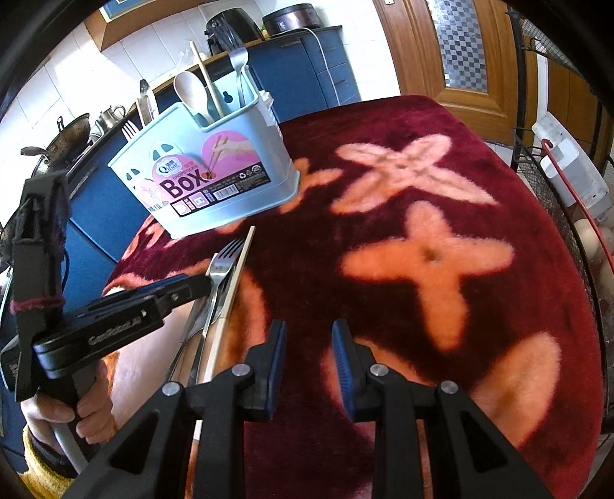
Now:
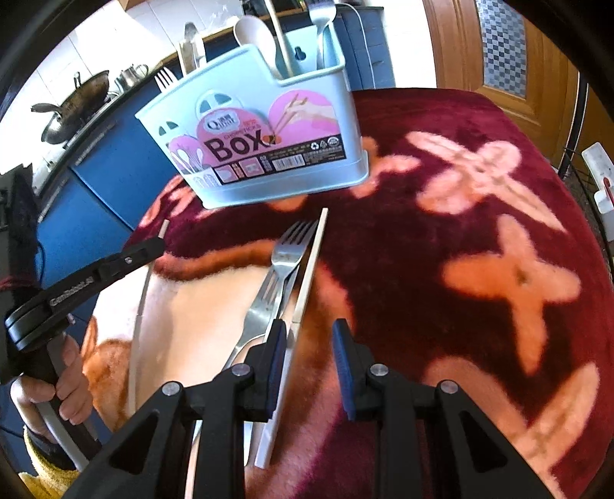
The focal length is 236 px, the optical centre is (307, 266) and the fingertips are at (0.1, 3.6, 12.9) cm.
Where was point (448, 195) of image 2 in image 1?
[363, 196]
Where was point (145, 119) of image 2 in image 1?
[115, 168]
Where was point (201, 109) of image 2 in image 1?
[154, 158]
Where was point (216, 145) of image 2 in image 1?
[169, 185]
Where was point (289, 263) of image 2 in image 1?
[221, 273]
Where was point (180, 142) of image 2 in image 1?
[143, 185]
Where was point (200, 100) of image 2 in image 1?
[151, 150]
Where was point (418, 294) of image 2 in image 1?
[319, 285]
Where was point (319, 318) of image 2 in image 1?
[240, 314]
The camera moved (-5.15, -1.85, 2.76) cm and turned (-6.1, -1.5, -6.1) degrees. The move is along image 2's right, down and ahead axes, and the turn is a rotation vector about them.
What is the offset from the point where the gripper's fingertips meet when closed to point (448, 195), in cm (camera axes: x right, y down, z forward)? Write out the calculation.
Same point in image 1: (363, 196)
Lens distortion: too large to triangulate
Estimated depth ≈ 15.6 cm
Right of the camera ≈ 11.1 cm
Down from the camera ≈ -5.6 cm
Offset = (right, down, depth) − fingertips = (11.1, -5.6, 15.6) − (0.1, 3.6, 12.9) = (11.0, -9.2, 2.7) cm
If I closed now, would that point be between the fingertips? no
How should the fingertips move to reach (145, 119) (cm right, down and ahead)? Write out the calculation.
Same point in image 1: (115, 168)
Lens distortion: too large to triangulate
Estimated depth ≈ 14.9 cm
Right of the camera ≈ -15.3 cm
Down from the camera ≈ -13.8 cm
Offset = (right, down, depth) − fingertips = (-15.3, -13.8, 14.9) − (0.1, 3.6, 12.9) = (-15.4, -17.4, 2.0) cm
If I closed now, would that point be between the fingertips? no
